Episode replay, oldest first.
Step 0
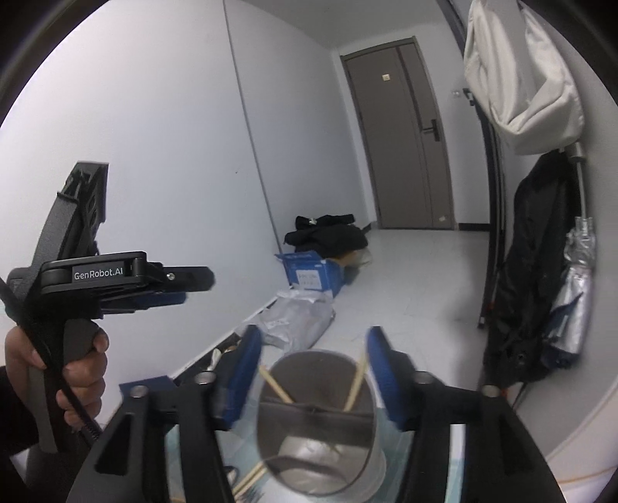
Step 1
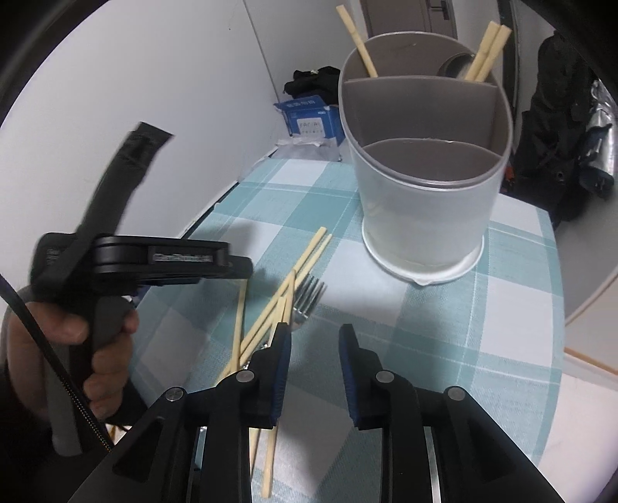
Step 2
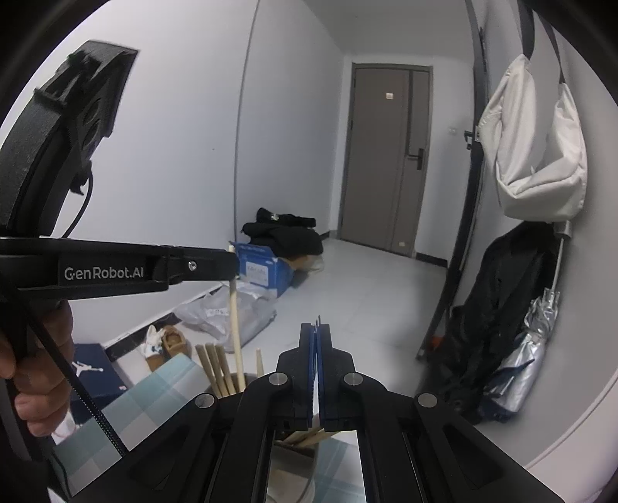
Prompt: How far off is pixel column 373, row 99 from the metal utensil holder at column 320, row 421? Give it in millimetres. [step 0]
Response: It comes to 2595 mm.

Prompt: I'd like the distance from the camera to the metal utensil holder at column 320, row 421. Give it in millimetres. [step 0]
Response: The depth is 177 mm.

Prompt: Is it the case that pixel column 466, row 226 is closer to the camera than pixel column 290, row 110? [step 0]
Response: no

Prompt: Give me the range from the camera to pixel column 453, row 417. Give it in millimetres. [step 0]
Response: Estimated at 58 mm.

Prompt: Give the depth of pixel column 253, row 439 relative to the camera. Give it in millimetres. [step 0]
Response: 284 mm, roughly.

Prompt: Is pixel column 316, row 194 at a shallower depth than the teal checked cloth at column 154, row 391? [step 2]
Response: no

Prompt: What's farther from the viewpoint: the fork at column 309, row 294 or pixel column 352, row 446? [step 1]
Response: It's the fork at column 309, row 294.

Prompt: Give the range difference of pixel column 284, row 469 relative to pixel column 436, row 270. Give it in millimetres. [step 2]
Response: Just about -1870 mm.

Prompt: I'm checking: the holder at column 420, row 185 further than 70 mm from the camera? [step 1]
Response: yes

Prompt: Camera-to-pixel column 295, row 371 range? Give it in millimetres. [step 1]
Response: Maybe 168 mm.

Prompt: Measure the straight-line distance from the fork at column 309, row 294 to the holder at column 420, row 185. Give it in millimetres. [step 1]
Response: 131 mm or so.

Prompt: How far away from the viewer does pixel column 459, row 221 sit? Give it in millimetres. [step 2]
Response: It's 1952 mm away.

